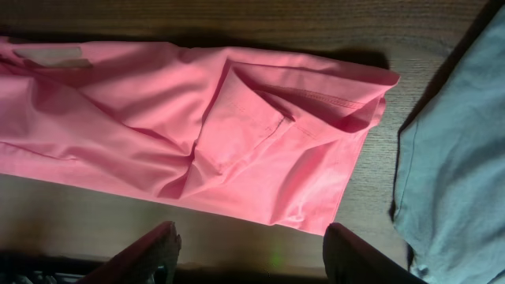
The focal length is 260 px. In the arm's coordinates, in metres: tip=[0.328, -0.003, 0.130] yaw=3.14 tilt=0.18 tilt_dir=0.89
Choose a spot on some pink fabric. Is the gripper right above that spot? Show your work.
Pink fabric: at (216, 130)
Spot straight below the gripper: (268, 109)
Offset right in the image ≈ -0.040 m
Offset up in the image ≈ -0.022 m
Image right, in the arm's axes = (cos(yaw), sin(yaw)) = (cos(3.14), sin(3.14)) = (-1.000, 0.002)
Image up, in the arm's axes = (-sin(yaw), cos(yaw)) = (-0.002, -1.000)
Move = offset right * image right + offset up * image up = -0.040 * (-1.000, 0.002) + (-0.022) * (-0.002, -1.000) = (0.040, 0.022) m
Goal = tip + move = (0.328, -0.003) + (0.040, 0.022) = (0.368, 0.019) m
Length of the move = sqrt(0.040^2 + 0.022^2) = 0.046 m
Lined up (within 0.02 m)? 0.046 >= 0.02, so no
